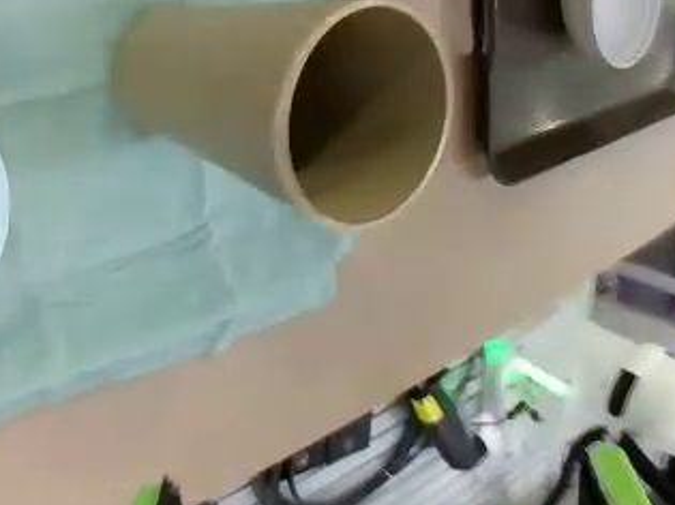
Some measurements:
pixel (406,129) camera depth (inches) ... 12.7
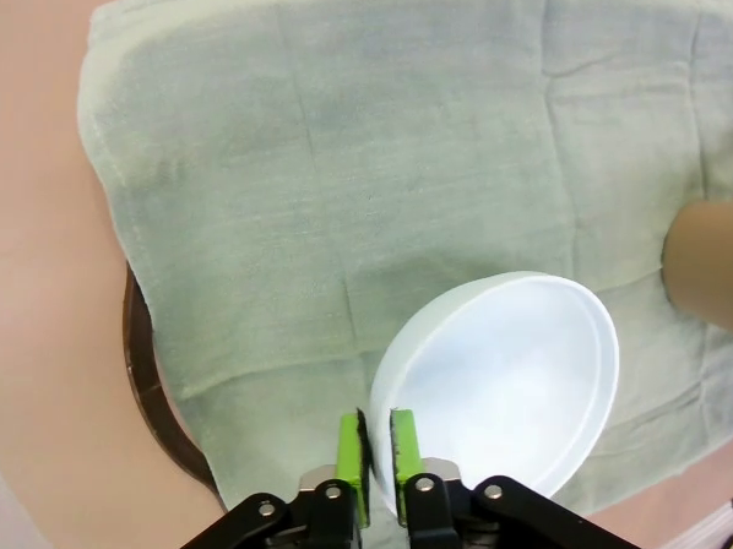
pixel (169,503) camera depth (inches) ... 8.1
